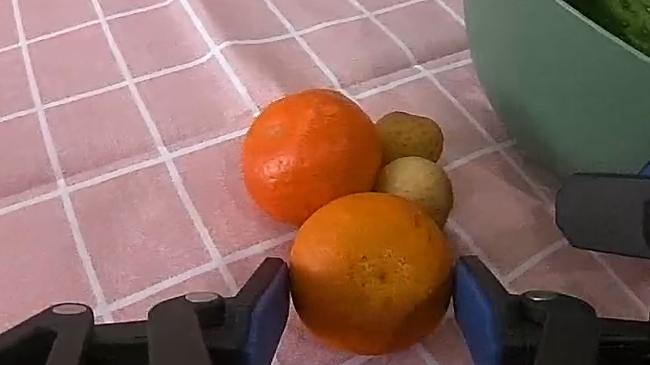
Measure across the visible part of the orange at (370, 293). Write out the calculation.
Physical span: about 4.3 cm
Endpoints: (370, 193), (370, 354)
Span in pixels = 354 - 193 = 161 px
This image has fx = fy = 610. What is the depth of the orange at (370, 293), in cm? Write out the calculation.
Distance from the camera = focal length * physical span / span in pixels = 610 * 4.3 / 161 = 16.3 cm
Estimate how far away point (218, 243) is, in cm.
18.5
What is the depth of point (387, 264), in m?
0.151
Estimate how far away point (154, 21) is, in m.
0.259
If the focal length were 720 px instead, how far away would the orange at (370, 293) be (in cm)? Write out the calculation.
Distance from the camera = focal length * physical span / span in pixels = 720 * 4.3 / 161 = 19.2 cm
